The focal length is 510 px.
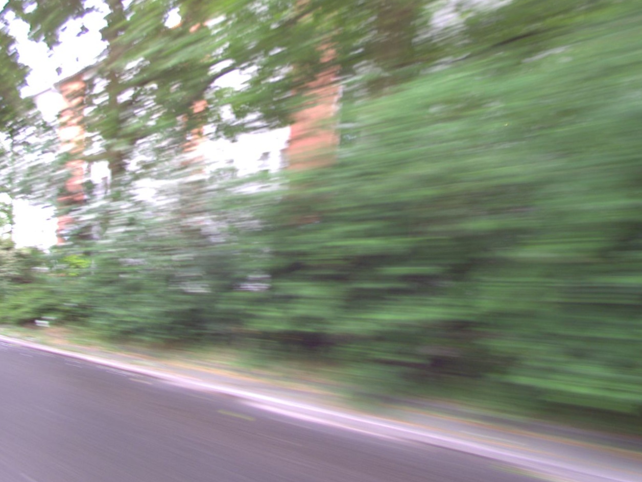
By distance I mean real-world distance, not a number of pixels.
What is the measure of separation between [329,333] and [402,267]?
2.40 m

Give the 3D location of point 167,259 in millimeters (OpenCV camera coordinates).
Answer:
(-2178, 258, 7038)

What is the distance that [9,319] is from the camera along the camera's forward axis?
10.8m

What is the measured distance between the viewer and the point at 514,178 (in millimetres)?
4470

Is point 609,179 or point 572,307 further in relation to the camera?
point 572,307

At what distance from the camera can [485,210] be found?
5.00 meters

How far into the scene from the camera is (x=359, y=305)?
5191 millimetres

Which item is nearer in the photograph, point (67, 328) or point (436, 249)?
point (436, 249)

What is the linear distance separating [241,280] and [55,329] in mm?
5408

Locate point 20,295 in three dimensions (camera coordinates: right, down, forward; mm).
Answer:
(-7310, 1276, 11798)

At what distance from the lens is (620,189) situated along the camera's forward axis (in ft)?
12.3

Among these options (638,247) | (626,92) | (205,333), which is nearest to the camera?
(626,92)

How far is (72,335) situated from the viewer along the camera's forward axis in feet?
29.1

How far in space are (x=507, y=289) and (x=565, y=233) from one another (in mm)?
597

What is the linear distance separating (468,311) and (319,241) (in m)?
1.85

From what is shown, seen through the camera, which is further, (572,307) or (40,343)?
(40,343)

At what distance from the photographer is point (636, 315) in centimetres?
374

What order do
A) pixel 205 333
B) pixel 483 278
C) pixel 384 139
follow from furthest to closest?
pixel 205 333, pixel 384 139, pixel 483 278

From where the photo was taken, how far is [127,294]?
321 inches

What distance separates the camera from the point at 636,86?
3.54 metres

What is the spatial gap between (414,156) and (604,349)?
219 cm

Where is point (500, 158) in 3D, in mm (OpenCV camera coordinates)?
(1383, -615, 4110)

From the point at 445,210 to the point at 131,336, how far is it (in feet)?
19.5
